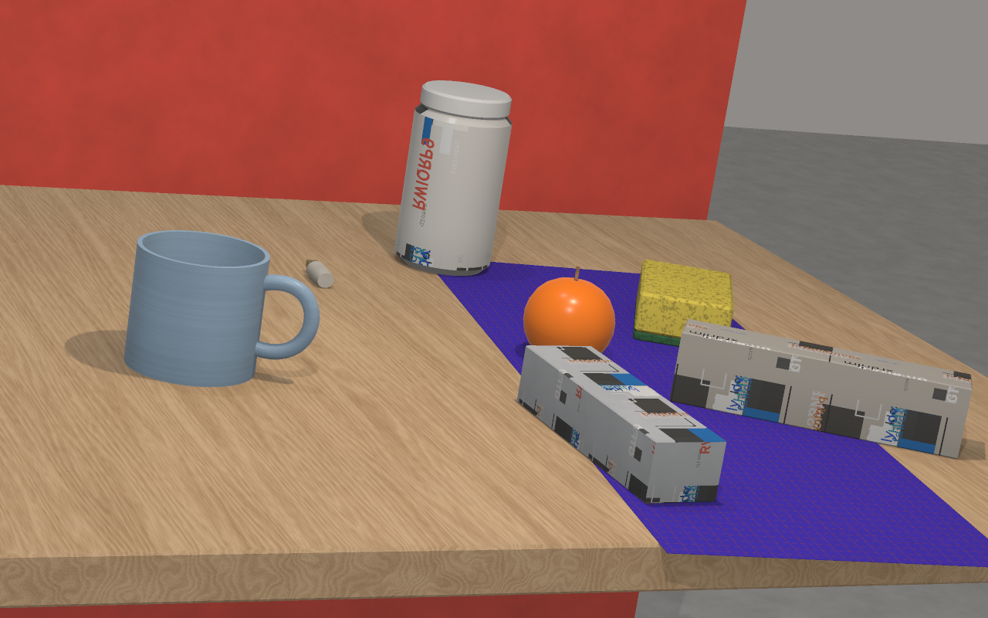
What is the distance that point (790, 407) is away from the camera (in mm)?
1549

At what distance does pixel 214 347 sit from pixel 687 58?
78.2 centimetres

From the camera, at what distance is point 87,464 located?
128.8cm

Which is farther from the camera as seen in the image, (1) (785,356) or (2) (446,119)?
(2) (446,119)

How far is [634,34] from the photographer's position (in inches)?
81.43

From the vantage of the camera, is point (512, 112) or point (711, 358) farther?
point (512, 112)

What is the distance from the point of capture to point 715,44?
210.4cm

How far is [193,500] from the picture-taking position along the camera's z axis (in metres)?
1.261

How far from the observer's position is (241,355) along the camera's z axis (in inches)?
57.29

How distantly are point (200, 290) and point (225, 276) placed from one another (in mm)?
17

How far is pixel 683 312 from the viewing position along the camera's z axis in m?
1.687

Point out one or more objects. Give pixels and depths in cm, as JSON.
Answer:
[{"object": "mug", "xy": [205, 309], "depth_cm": 143.1}, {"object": "box", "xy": [621, 424], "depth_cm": 138.8}]

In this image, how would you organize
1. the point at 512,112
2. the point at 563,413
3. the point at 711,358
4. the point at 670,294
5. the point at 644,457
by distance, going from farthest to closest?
the point at 512,112
the point at 670,294
the point at 711,358
the point at 563,413
the point at 644,457

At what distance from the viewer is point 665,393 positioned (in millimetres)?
1580

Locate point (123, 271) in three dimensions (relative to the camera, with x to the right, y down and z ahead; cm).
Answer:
(-26.3, -2.7, 166.5)

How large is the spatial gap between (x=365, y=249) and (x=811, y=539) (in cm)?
58.6

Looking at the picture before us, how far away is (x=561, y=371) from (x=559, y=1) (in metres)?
0.648

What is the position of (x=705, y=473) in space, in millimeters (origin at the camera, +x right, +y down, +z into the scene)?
(124, 96, 1374)
